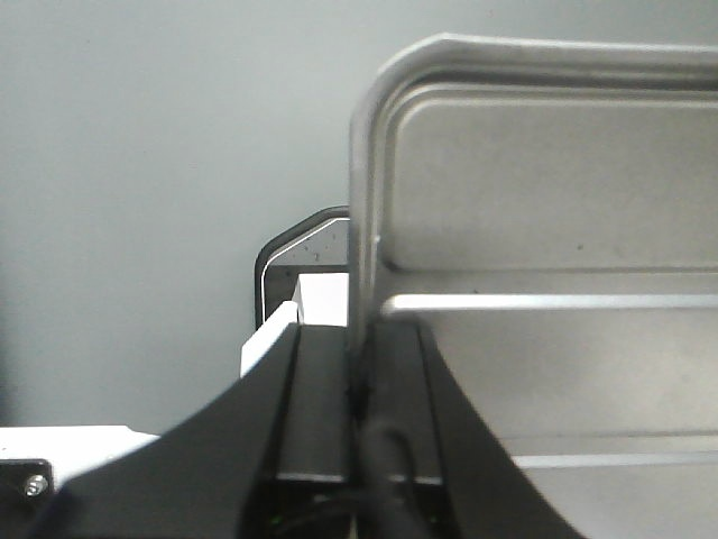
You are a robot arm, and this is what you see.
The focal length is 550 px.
is the spot at <177, 29> further away than 1500mm from cam
Answer yes or no.
=> No
is the spot at <55, 85> further away than 500mm from cam
Answer yes or no.
=> Yes
is the tray floor at <539, 191> further away than 200mm from cam
Answer yes or no.
=> No
